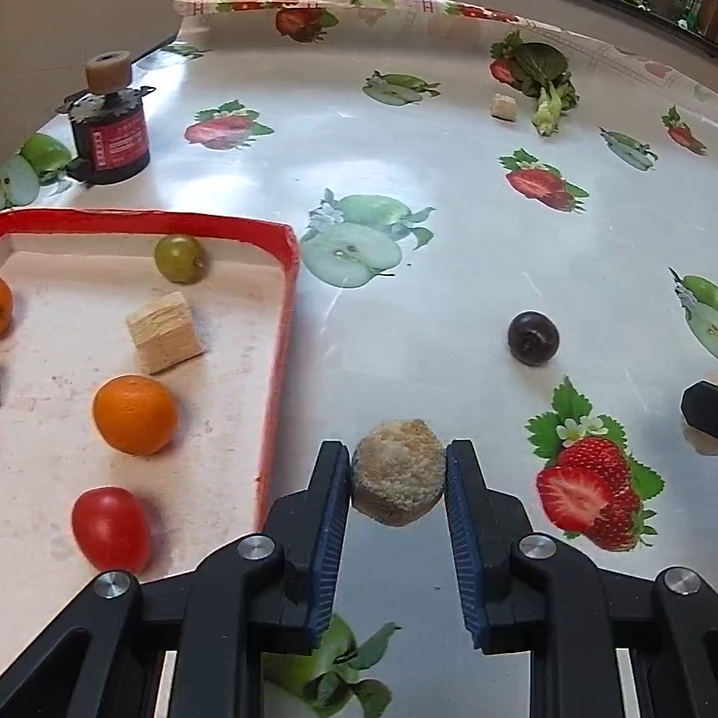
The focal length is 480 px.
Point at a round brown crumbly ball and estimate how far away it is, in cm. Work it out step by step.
Location: (397, 472)
Opposite edges: (399, 419), (399, 526)
Apparent size = 526 − 419 = 107 px
Real size ≈ 2.7 cm
Depth = focal length × real size / apparent size = 480 × 2.7 / 107 = 12.1 cm
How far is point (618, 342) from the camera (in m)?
0.271
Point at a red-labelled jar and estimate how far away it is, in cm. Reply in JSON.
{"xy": [110, 135], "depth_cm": 26.9}
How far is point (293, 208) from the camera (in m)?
0.301
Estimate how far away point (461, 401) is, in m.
0.228
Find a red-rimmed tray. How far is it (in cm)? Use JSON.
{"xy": [278, 366], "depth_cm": 19.1}
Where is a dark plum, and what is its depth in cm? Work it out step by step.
Location: (533, 336)
Opposite edges: (512, 319), (551, 358)
Apparent size = √((551 − 512)² + (358 − 319)²) = 55 px
Real size ≈ 2.9 cm
Depth = focal length × real size / apparent size = 480 × 2.9 / 55 = 25.3 cm
